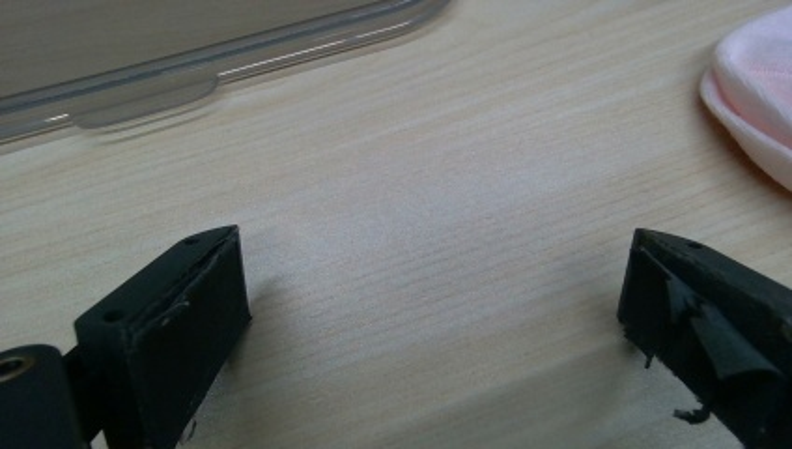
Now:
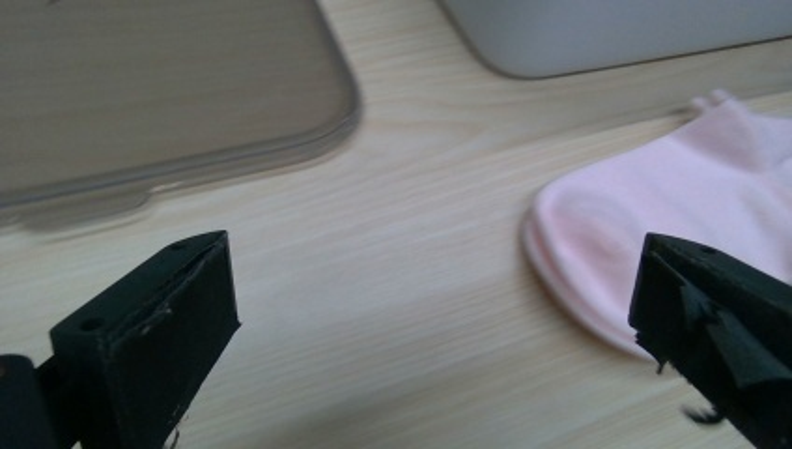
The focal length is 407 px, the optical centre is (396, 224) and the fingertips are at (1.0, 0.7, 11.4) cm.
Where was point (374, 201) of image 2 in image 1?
[493, 75]
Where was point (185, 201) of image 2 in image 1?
[259, 89]
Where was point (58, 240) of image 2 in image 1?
[121, 140]
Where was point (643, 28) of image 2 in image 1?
out of view
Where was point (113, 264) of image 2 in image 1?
[183, 164]
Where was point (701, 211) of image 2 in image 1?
out of view
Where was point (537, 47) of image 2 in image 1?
out of view
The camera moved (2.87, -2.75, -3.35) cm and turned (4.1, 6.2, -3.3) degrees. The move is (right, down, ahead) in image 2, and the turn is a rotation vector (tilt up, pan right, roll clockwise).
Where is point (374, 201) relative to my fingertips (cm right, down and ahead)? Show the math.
Match in image 1: (493, 75)
Lens distortion: small
Without the rotation = (493, 75) rotated by (-4.1, -6.2, 3.3) degrees = (453, 114)
Shift in y = 114 - 201 = -87 px
Pixels from centre = 114 - 224 = -110 px
Depth = (focal length * move down - pixels from centre * move ahead) / shift = (407 * (-2.75) - (-110) * (-3.35)) / (-87) = (-1119.25 - 368.5) / (-87) = -1487.75 / (-87) = 17.1 cm
Right of the camera = (x - centre x) * depth / focal length = (374 - 396) * 17.1 / 407 = -0.9 cm
Down from the camera = (y - centre y) * depth / focal length = (201 - 224) * 17.1 / 407 = -1.0 cm
Offset = (right, down, depth) - fingertips = (-0.9, -1.0, 17.1) - (1.0, 0.7, 11.4) = (-1.9, -1.7, 5.7) cm
If I closed now, would that point be between the fingertips? no
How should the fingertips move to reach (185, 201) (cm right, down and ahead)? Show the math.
Match in image 1: (259, 89)
Lens distortion: small
Without the rotation = (259, 89) rotated by (-4.1, -6.2, 3.3) degrees = (219, 107)
Shift in y = 107 - 201 = -94 px
Pixels from centre = 107 - 224 = -117 px
Depth = (focal length * move down - pixels from centre * move ahead) / shift = (407 * (-2.75) - (-117) * (-3.35)) / (-94) = (-1119.25 - 391.95) / (-94) = -1511.2 / (-94) = 16.1 cm
Right of the camera = (x - centre x) * depth / focal length = (185 - 396) * 16.1 / 407 = -8.3 cm
Down from the camera = (y - centre y) * depth / focal length = (201 - 224) * 16.1 / 407 = -0.9 cm
Offset = (right, down, depth) - fingertips = (-8.3, -0.9, 16.1) - (1.0, 0.7, 11.4) = (-9.3, -1.6, 4.7) cm
If I closed now, would that point be between the fingertips? no
